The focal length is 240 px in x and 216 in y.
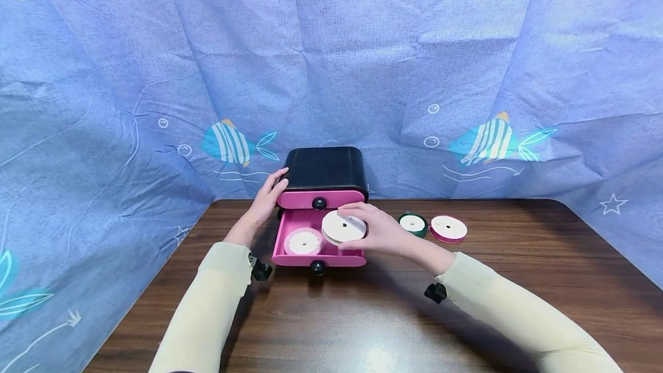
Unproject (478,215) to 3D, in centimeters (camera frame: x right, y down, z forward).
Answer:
(38.5, 8.3, 63.2)

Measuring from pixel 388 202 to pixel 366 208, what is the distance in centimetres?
31.5

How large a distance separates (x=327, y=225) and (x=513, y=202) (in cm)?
57.8

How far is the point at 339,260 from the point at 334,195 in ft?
0.45

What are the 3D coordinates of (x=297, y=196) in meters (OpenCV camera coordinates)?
(-0.070, 0.022, 0.491)

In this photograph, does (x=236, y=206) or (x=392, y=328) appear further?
(x=236, y=206)

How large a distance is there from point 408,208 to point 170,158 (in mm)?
599

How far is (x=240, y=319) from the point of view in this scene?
43.8cm

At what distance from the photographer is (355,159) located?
573mm

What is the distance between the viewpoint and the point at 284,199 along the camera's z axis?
497 millimetres

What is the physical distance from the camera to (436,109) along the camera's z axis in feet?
1.67

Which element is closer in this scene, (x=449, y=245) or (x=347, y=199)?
(x=347, y=199)

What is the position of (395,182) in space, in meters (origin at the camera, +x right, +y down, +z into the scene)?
(0.180, -0.013, 0.679)

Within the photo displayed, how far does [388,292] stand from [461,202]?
39.6cm

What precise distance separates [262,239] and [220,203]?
230 millimetres

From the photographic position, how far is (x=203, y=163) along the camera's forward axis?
645mm

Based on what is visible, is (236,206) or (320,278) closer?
(320,278)

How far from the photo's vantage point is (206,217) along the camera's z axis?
0.69 meters

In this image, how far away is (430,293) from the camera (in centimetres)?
39.3

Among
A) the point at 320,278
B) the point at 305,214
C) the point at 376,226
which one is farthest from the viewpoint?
the point at 305,214

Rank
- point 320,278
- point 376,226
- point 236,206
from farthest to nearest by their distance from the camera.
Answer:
1. point 236,206
2. point 320,278
3. point 376,226

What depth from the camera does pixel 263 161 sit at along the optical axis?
0.64 metres

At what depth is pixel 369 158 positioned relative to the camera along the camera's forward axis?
0.64 metres
